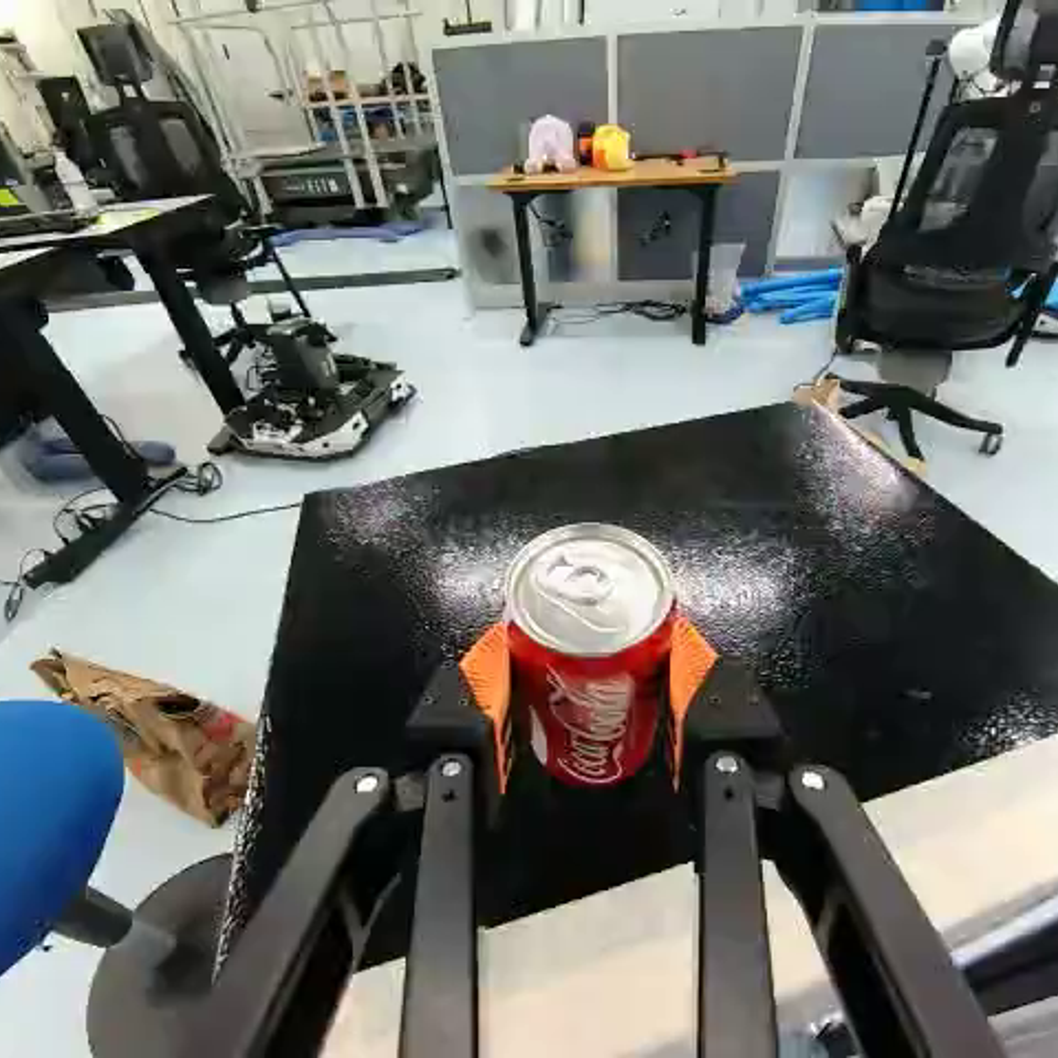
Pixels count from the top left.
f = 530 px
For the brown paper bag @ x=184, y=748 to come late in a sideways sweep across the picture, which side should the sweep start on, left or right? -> right
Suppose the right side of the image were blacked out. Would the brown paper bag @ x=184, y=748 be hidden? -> no
